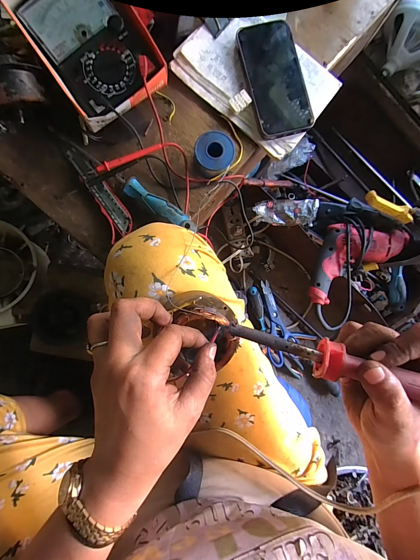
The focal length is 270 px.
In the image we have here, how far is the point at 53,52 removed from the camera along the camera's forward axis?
0.332m

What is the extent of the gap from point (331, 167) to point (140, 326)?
633 mm

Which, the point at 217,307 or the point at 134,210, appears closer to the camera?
the point at 217,307

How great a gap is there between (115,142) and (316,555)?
48.6 centimetres

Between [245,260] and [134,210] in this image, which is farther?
[245,260]

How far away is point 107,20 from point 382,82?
546 mm

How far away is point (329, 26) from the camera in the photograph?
0.426 metres

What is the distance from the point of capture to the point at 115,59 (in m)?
0.340

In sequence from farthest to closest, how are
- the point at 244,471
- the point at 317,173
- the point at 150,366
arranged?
the point at 317,173 → the point at 244,471 → the point at 150,366

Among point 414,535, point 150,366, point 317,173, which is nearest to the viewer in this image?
point 150,366

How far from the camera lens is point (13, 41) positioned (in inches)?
14.39

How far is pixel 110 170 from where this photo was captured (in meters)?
0.363

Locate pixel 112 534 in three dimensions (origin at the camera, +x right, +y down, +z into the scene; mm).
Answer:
(-68, 176, 189)

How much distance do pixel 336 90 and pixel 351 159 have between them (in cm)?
25.4

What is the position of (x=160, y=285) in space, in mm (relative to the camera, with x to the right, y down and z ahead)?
(-48, 5, 263)

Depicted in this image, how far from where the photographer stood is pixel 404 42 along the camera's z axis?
1.721 feet

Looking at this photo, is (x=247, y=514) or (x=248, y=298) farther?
(x=248, y=298)

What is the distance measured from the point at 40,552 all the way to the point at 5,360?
1.919 ft

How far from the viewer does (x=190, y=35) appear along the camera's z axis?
1.278 ft

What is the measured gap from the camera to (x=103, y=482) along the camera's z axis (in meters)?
0.191

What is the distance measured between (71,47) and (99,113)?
8.1cm

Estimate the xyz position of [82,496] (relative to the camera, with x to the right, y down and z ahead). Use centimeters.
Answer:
(-9.2, 15.5, 19.6)

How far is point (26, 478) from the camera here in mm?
302
